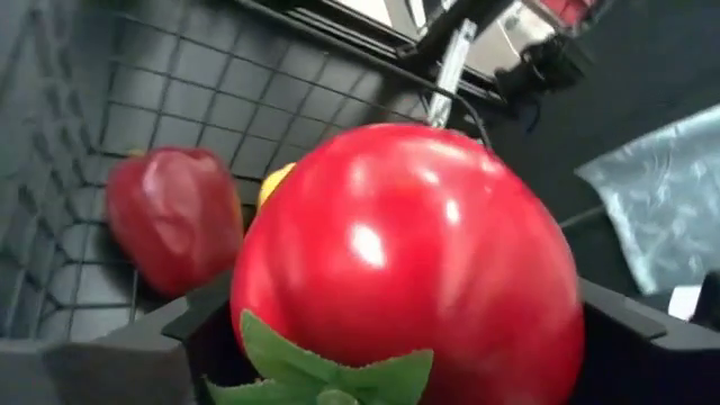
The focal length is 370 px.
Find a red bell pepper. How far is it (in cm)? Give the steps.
Location: (171, 201)
Opposite edges: (121, 243), (234, 186)
Apparent size = √((234 - 121)² + (243 - 186)²) = 127 px
Real size ≈ 6.8 cm
Depth = focal length × real size / apparent size = 370 × 6.8 / 127 = 19.8 cm
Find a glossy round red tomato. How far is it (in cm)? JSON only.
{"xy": [406, 257], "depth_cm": 5.8}
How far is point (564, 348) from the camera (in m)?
0.062
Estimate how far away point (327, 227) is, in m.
0.061
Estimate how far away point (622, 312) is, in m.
0.068
